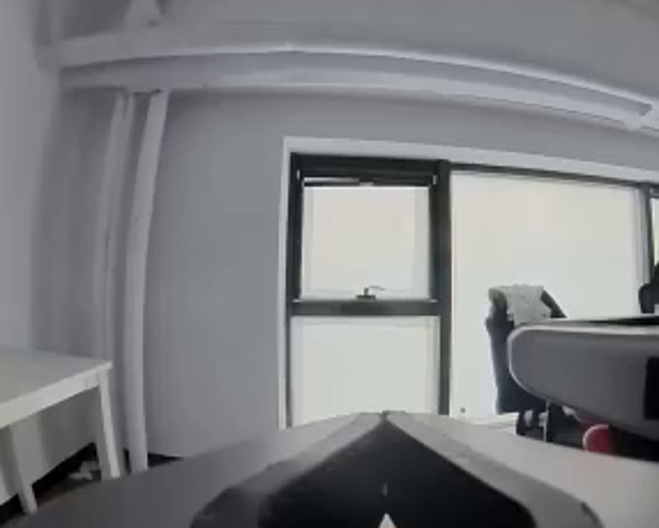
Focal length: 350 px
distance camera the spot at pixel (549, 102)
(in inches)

56.2 in

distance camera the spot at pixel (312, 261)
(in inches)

80.7 in

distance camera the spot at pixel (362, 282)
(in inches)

80.5 in

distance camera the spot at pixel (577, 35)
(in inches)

61.5 in

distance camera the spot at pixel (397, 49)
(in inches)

47.6 in

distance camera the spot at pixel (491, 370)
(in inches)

78.5 in

